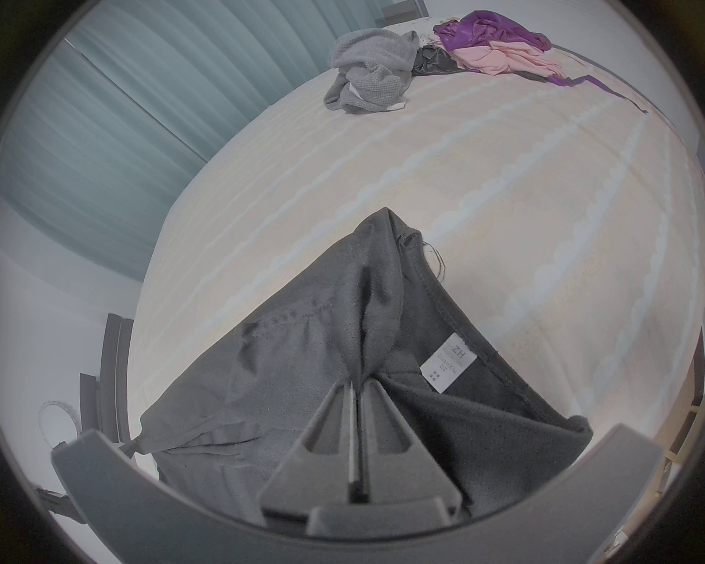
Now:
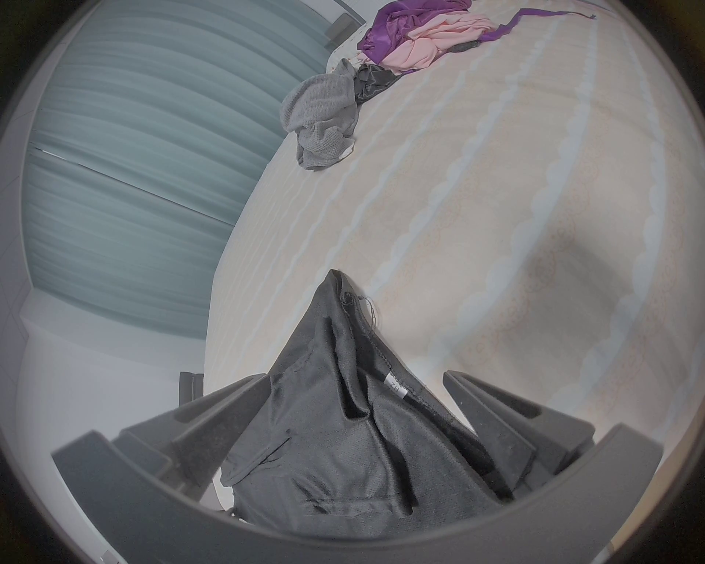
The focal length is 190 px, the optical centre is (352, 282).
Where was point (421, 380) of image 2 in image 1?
[492, 345]
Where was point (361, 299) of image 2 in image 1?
[417, 242]
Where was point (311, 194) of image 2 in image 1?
[339, 132]
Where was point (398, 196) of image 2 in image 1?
[466, 158]
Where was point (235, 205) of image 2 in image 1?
[217, 140]
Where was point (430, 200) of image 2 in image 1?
[503, 173]
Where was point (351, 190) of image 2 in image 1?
[402, 137]
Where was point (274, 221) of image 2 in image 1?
[275, 152]
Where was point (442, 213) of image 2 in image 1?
[515, 188]
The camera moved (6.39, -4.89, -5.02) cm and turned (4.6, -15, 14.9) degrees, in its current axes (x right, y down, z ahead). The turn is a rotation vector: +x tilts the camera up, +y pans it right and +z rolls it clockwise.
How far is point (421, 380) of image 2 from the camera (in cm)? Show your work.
In image 1: (492, 345)
Lens distortion: too large to triangulate
Estimated depth ≈ 11.5 cm
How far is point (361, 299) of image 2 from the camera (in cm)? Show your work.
In image 1: (417, 242)
Lens distortion: small
Without the rotation = (417, 242) rotated by (-4.6, 15, -14.9) degrees = (464, 230)
Disparity in x = 464 - 361 = 103 px
Pixels from centre = 464 - 352 = 112 px
Depth = (focal length · move right - pixels from centre · move ahead) / disparity = (190 · 6.39 - 112 · (-5.02)) / 103 = (1214.1 - (-562.24)) / 103 = 1776.34 / 103 = 17.2 cm
